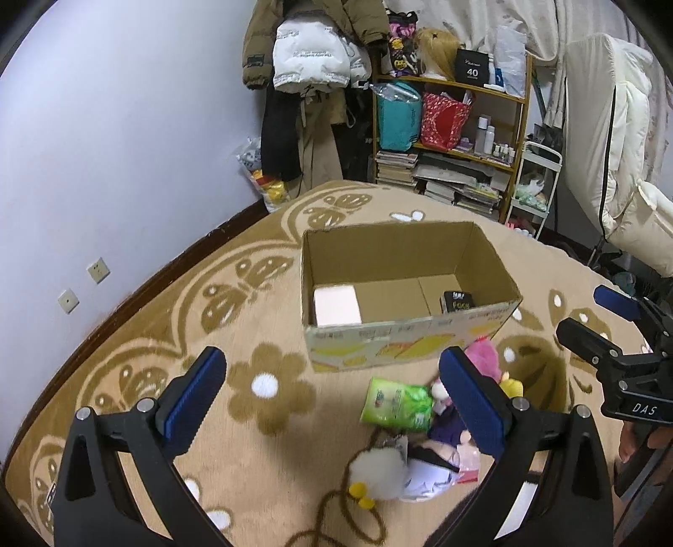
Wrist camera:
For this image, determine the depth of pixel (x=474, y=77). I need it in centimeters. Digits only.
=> 70.6
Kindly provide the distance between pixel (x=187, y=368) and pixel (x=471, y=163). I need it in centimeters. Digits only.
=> 127.5
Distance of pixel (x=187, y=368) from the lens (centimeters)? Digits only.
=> 29.8
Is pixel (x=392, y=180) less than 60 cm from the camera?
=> Nope.
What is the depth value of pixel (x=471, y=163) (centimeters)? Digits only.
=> 100.5
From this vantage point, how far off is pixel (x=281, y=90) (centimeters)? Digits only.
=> 76.3
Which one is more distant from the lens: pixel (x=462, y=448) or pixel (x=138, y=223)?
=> pixel (x=138, y=223)
